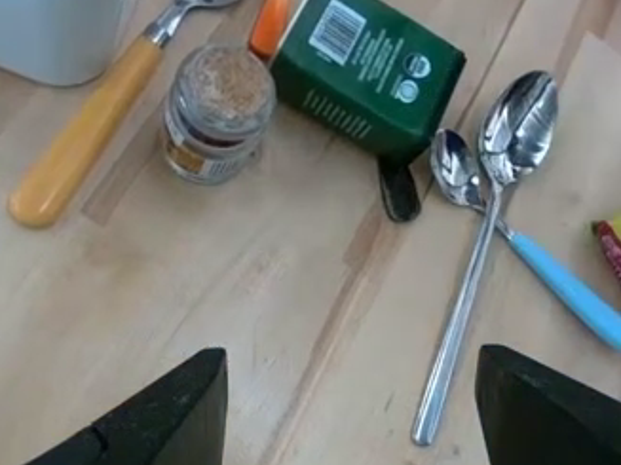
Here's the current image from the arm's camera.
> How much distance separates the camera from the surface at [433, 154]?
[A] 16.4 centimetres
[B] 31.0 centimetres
[B] 31.0 centimetres
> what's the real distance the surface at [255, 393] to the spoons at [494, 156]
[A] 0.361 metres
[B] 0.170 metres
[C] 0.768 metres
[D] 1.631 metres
[B] 0.170 metres
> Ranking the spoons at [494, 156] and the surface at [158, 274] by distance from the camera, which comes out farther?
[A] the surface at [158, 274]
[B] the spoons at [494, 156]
[B] the spoons at [494, 156]
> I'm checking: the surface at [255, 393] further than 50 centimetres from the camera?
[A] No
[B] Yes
[A] No
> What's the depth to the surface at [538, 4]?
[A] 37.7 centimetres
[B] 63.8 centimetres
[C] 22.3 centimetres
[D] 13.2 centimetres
[A] 37.7 centimetres
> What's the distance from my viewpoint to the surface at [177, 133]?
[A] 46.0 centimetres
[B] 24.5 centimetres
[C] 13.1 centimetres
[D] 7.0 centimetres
[B] 24.5 centimetres
